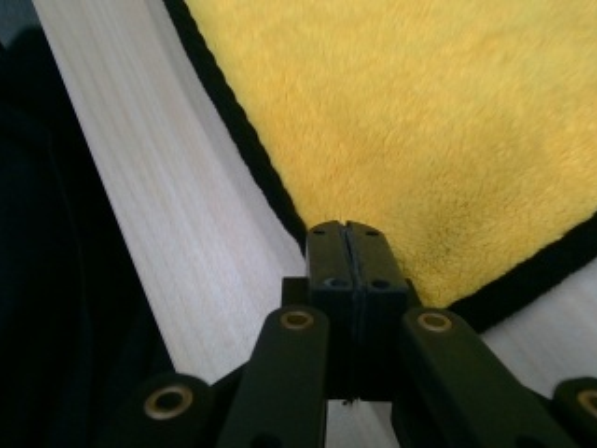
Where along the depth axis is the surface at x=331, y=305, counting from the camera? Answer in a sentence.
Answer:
Along the camera's viewing axis, the surface at x=331, y=305 is 76 mm out.
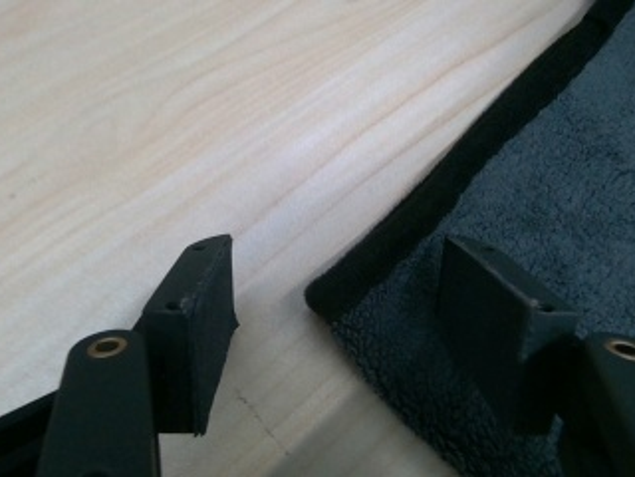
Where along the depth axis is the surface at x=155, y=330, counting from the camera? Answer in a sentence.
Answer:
Along the camera's viewing axis, the surface at x=155, y=330 is 66 mm out.
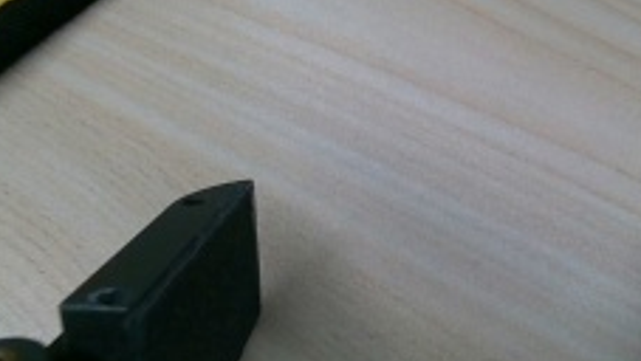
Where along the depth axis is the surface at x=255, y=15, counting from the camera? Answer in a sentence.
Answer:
Along the camera's viewing axis, the surface at x=255, y=15 is 140 mm out.
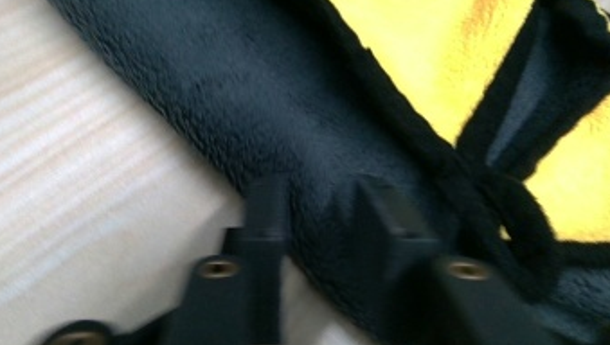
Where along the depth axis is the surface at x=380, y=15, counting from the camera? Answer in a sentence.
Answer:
Along the camera's viewing axis, the surface at x=380, y=15 is 166 mm out.
